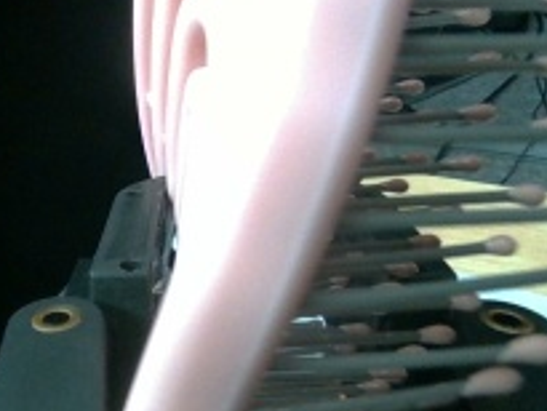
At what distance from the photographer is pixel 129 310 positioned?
3.01 inches

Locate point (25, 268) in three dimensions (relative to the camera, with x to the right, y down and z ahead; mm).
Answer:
(-498, 127, 1109)

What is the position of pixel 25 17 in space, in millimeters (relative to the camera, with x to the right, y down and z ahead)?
(-456, -348, 1009)

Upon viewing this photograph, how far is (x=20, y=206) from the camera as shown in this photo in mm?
1079

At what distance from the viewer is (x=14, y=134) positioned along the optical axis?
1.044 meters

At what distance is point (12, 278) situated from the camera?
3.599ft

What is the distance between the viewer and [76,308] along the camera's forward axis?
72 mm

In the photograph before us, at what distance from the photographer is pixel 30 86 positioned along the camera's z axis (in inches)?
41.06

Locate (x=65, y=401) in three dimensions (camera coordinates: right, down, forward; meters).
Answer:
(-0.021, 0.020, 0.058)

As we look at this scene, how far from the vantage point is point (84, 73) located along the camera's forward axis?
3.617 ft

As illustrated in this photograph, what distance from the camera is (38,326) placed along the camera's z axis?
0.223 ft

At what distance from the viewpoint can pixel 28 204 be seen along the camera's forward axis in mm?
1087
